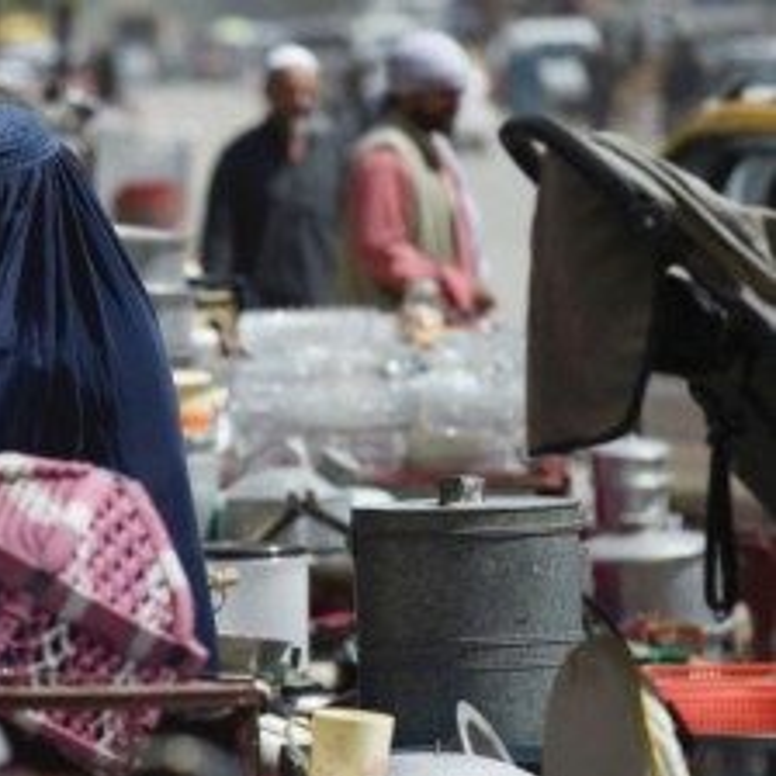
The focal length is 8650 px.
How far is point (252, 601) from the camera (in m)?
16.618
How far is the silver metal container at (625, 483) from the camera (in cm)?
2194.1
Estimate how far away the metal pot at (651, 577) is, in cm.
2136.0
